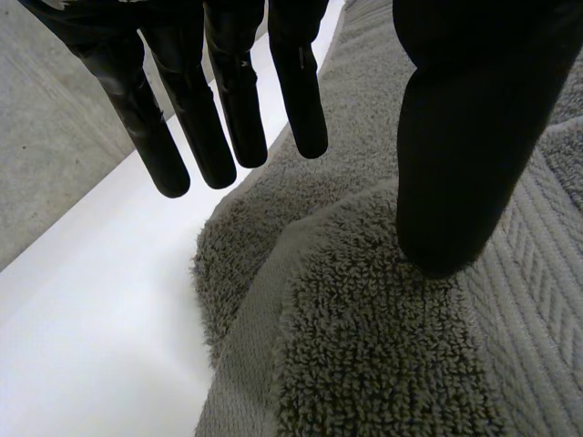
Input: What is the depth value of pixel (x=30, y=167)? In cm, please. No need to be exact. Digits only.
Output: 44
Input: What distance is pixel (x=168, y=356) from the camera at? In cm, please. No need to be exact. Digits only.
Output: 17
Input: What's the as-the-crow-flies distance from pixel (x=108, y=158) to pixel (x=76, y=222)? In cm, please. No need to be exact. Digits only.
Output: 13
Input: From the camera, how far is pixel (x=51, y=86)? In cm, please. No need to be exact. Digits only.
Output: 44
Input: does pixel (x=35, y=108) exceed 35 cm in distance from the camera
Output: Yes
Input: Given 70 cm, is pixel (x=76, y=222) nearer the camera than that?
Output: Yes
